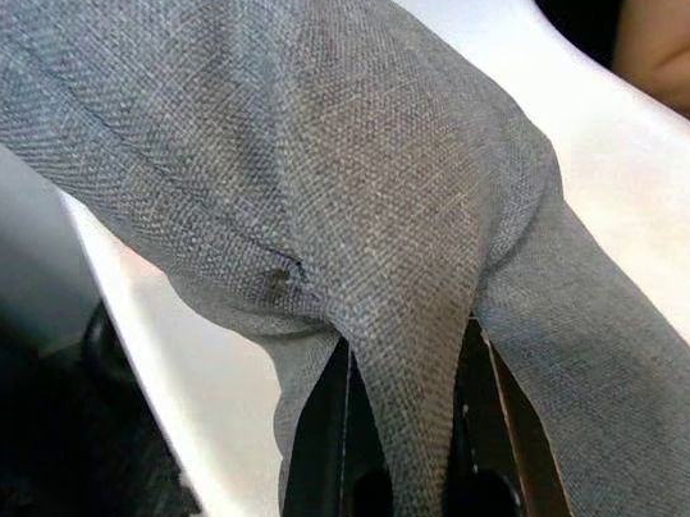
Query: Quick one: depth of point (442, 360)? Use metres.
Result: 0.067 metres.
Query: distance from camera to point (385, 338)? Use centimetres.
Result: 6.5 centimetres.
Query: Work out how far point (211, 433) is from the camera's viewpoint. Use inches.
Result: 11.9 inches.
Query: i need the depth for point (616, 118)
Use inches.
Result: 15.6 inches.
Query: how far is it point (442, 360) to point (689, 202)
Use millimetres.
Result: 372 millimetres.
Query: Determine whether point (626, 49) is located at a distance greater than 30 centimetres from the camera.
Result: Yes.
